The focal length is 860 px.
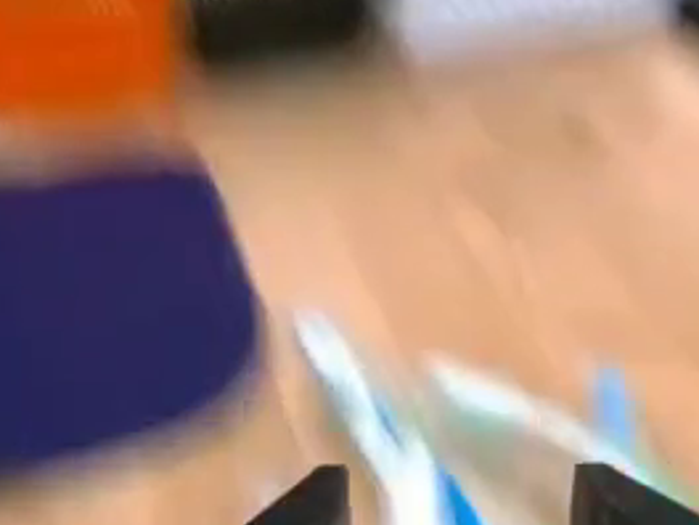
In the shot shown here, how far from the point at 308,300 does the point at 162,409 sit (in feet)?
0.234

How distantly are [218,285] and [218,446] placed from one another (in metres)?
0.079

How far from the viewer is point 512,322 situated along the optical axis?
311mm

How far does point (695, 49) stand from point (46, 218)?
35.4 centimetres

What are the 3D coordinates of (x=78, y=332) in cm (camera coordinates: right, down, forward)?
(-9.8, 2.6, 31.0)

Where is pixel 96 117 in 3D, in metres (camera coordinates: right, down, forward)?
(-0.124, -0.070, 0.435)

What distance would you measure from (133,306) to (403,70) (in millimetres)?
220

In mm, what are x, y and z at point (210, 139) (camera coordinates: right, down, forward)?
(-66, -58, 417)

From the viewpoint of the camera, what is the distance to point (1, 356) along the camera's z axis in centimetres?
30.1

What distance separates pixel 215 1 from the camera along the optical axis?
0.431 metres

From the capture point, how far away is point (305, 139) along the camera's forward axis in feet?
1.363

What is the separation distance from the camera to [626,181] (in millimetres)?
381

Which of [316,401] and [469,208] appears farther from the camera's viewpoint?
[469,208]

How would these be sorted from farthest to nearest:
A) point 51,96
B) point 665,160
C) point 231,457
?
point 51,96, point 665,160, point 231,457

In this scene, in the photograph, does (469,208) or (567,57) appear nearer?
(469,208)

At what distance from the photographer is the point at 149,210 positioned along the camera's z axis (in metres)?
0.370

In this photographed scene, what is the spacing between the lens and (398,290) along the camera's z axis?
0.327m

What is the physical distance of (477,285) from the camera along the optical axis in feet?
1.075

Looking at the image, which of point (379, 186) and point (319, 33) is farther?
point (319, 33)

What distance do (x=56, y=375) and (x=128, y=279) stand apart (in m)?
0.053

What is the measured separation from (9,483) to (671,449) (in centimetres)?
20.6

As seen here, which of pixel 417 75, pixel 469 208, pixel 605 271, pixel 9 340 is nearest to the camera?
pixel 9 340

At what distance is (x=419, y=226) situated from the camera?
1.175 ft
